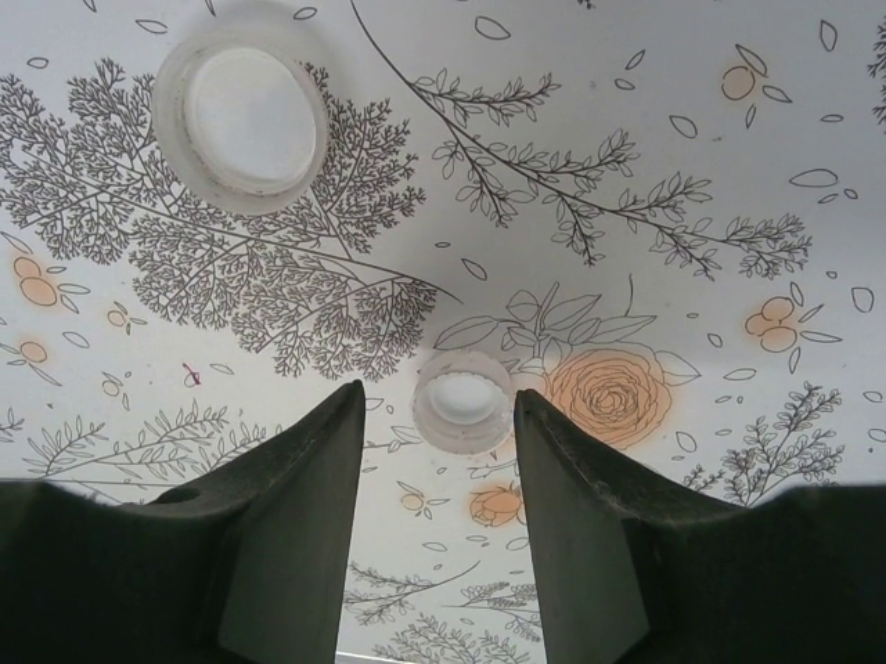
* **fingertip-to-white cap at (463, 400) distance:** 0.6 in.
